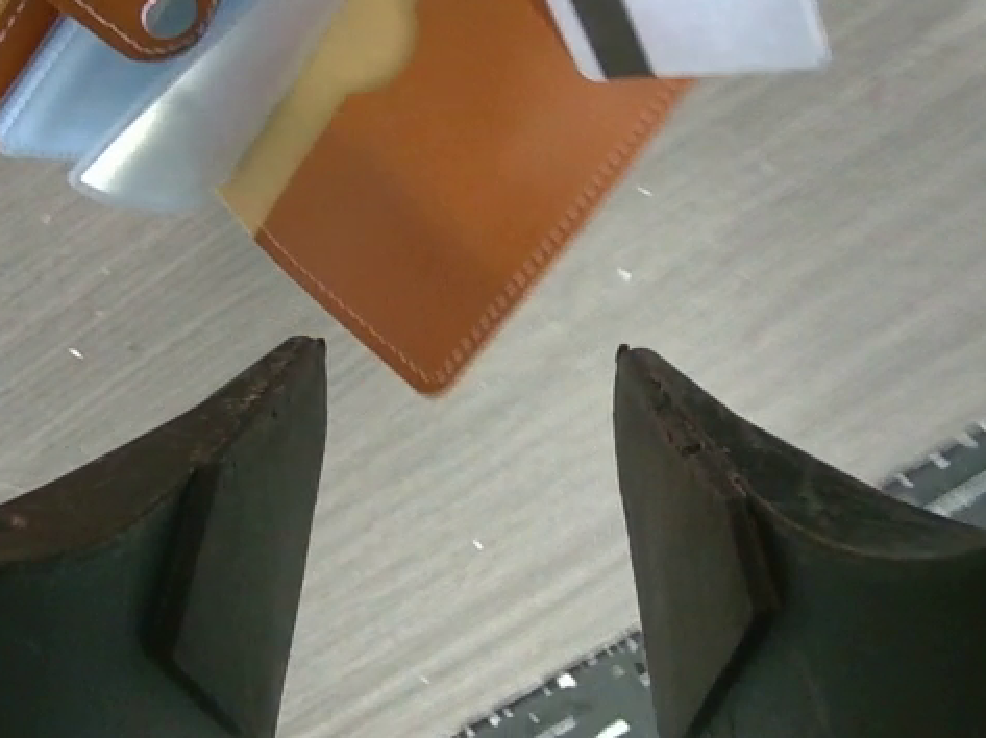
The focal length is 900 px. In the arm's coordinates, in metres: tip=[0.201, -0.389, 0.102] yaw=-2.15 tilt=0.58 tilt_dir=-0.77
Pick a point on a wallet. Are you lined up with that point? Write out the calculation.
Wallet: at (263, 42)
Where the gripper would land: (447, 286)
Gap right in the image ≈ -0.032 m
Gap up in the image ≈ 0.049 m
Image right, in the arm's axes = (cos(yaw), sin(yaw)) = (cos(-2.15), sin(-2.15)) = (-0.547, -0.837)
Image up, in the arm's axes = (-sin(yaw), cos(yaw)) = (0.837, -0.547)
Move = gap right · image right + gap up · image up = -0.032 · (-0.547, -0.837) + 0.049 · (0.837, -0.547) = (0.059, 0.000) m
New position = tip + move = (0.201, -0.389) + (0.059, 0.000) = (0.260, -0.389) m
Length of the move = √(0.059² + 0.000²) = 0.059 m
Lined up (within 0.02 m)? 0.059 ≥ 0.02, so no
